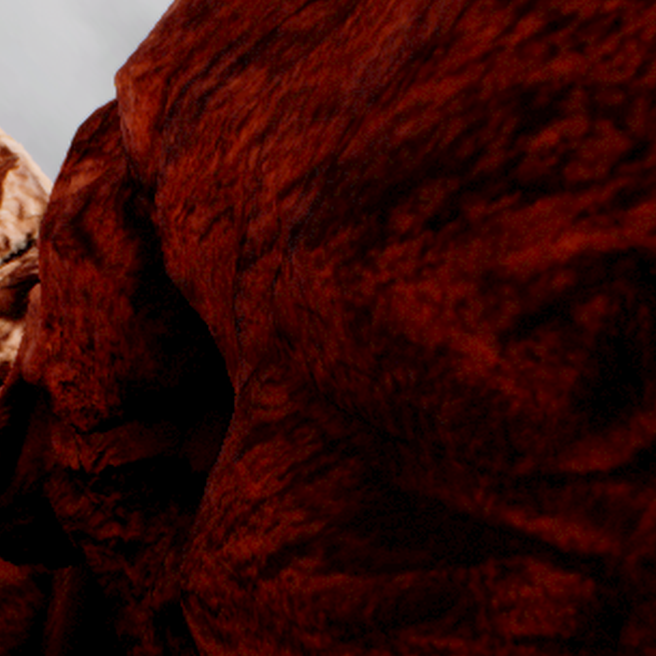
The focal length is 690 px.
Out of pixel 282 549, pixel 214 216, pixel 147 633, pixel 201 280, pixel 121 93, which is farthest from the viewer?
pixel 147 633

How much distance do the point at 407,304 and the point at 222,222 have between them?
72.4 inches

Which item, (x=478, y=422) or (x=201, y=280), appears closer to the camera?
(x=478, y=422)

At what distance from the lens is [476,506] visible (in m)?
2.55

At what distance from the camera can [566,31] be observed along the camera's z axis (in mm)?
2413

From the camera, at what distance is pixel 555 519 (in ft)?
7.55

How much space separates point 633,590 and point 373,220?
1487 mm

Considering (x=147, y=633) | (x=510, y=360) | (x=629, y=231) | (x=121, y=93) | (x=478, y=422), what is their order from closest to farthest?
(x=629, y=231) → (x=510, y=360) → (x=478, y=422) → (x=121, y=93) → (x=147, y=633)

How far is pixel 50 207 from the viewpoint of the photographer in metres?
7.23

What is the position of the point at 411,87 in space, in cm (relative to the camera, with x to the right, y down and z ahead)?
(27, -84, 272)

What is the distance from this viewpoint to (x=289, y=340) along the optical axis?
342cm

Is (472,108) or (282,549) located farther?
(282,549)

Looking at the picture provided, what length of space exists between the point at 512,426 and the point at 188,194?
8.83 feet

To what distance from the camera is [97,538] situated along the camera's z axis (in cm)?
852

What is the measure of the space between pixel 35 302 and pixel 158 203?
21.4 feet

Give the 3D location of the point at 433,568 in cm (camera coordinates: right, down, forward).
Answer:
(41, 97, 274)

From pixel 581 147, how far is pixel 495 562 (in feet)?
4.45

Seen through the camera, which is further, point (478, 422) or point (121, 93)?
point (121, 93)

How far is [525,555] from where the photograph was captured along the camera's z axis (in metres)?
2.37

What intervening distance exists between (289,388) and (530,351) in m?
1.58

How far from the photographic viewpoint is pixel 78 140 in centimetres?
686

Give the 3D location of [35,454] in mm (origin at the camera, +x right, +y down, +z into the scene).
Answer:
(-4800, 2066, 10527)

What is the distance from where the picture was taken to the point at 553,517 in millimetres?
2306
